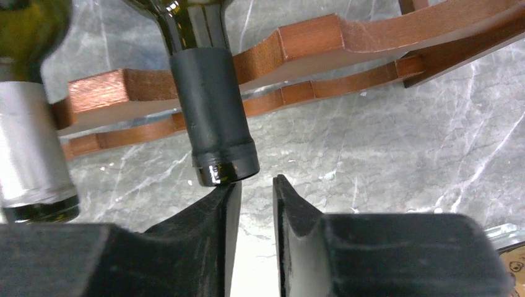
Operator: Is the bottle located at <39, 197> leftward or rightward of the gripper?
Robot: left
